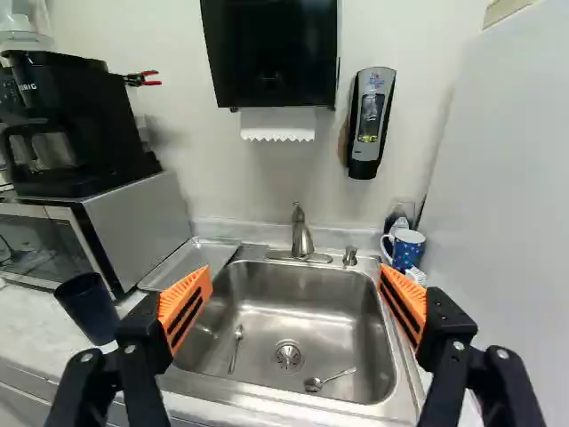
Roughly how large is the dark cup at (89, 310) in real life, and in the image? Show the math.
True size ≈ 17.6 cm
Endpoints: (73, 278), (107, 343)
Size in the image = √((107 − 73)² + (343 − 278)²) = 73 px
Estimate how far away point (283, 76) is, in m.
0.464
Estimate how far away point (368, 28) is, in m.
0.542
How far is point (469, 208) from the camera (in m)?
0.456
